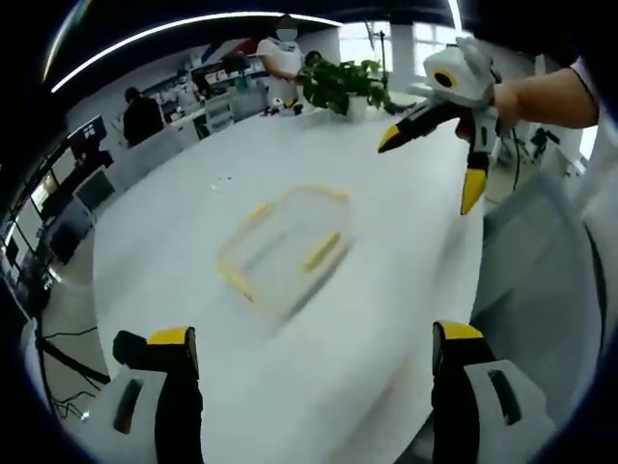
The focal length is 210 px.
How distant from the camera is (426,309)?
0.223 m

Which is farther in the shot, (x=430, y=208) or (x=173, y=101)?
(x=173, y=101)

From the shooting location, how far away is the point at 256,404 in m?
0.163

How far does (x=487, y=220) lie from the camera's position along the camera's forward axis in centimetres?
31.8

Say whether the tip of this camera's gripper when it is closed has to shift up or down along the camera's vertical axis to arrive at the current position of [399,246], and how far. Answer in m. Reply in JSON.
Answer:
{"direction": "up", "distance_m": 0.030}

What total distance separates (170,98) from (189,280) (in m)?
4.709

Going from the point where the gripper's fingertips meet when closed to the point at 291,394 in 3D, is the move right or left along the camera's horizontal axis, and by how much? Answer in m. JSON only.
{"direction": "left", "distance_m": 0.023}

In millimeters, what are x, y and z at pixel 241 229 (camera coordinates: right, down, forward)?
(-132, -6, 360)

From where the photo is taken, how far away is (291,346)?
0.702ft

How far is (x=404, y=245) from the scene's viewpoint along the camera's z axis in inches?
11.76

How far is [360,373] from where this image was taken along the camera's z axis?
183 mm

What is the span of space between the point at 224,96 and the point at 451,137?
2.786m

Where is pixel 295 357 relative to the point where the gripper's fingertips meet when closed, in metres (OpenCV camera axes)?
(-0.018, 0.092, 0.080)

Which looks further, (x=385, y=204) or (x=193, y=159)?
(x=193, y=159)

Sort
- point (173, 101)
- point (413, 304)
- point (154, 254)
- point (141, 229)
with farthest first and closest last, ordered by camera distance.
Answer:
point (173, 101)
point (141, 229)
point (154, 254)
point (413, 304)

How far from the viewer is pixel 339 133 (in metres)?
0.649

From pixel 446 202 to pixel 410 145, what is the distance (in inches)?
11.52

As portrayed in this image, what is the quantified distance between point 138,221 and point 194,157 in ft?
1.270

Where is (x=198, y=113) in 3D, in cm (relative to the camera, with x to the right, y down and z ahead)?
(-156.7, -161.2, 210.5)

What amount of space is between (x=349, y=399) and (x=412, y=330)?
11.2 cm

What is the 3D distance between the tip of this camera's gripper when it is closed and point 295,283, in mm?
153

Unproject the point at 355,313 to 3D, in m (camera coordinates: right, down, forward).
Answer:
(0.051, 0.100, 0.235)

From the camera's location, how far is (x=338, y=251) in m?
0.305

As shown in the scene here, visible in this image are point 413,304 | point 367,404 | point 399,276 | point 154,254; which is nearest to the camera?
point 367,404

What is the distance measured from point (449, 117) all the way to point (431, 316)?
0.262m

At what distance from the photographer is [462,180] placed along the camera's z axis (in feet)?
1.348

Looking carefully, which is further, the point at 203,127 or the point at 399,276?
the point at 203,127
